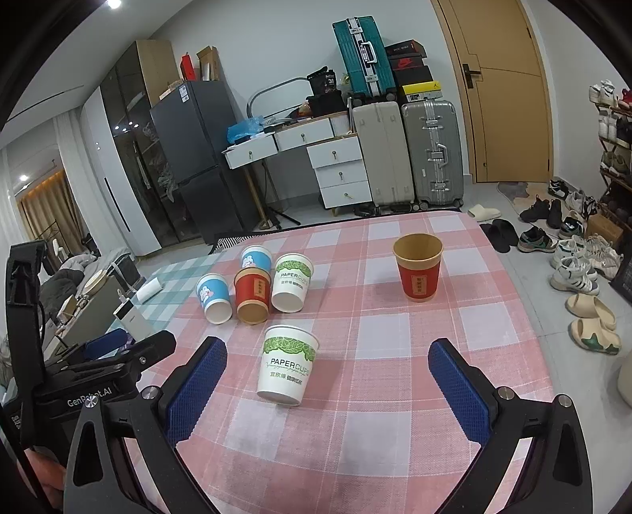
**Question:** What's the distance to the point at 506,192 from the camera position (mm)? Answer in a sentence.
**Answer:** The camera is separated from the point at 506,192 by 1513mm.

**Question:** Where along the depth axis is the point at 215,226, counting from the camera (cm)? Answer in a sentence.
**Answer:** Measured from the camera, the point at 215,226 is 207.2cm away.

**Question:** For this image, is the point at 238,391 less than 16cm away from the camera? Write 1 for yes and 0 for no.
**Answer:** 0

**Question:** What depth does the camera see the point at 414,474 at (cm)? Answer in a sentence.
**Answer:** The point at 414,474 lies at roughly 15.1cm from the camera.

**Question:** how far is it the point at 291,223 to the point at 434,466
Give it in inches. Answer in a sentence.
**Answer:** Measured in 3D, the distance from the point at 291,223 to the point at 434,466 is 77.4in.

